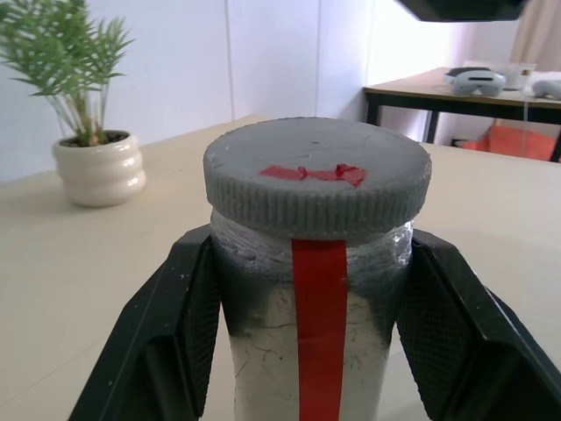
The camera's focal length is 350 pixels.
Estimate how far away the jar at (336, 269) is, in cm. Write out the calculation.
Real size: about 4.2 cm
Endpoints: (217, 269), (408, 269)
Size in pixels = 408 - 217 = 191 px
Depth = focal length * real size / size in pixels = 350 * 4.2 / 191 = 7.7 cm
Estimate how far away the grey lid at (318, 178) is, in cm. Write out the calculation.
Real size: about 4.4 cm
Endpoints: (205, 178), (429, 178)
Size in pixels = 429 - 205 = 224 px
Depth = focal length * real size / size in pixels = 350 * 4.4 / 224 = 6.9 cm
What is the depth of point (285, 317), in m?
0.07
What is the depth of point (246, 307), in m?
0.07
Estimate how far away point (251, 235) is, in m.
0.07
